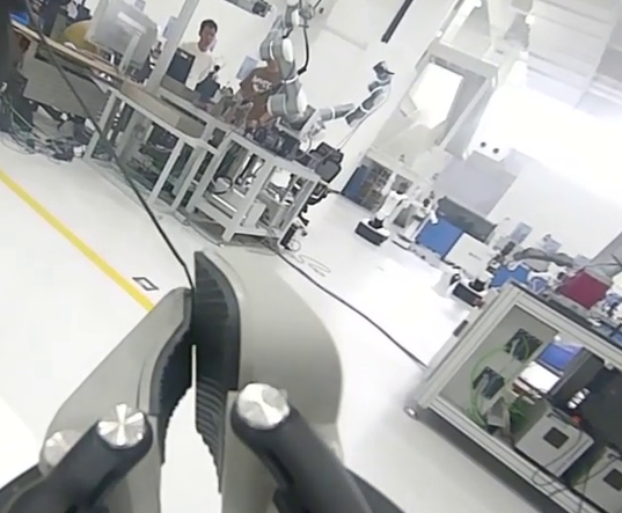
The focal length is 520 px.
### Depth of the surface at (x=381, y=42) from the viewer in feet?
The camera is separated from the surface at (x=381, y=42) by 21.5 ft.

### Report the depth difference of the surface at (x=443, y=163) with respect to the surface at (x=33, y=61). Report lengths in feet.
Along the optical axis, the surface at (x=443, y=163) is offset behind the surface at (x=33, y=61) by 10.9 ft.

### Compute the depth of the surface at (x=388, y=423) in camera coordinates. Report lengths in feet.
Seen from the camera, the surface at (x=388, y=423) lies at a depth of 9.6 ft.

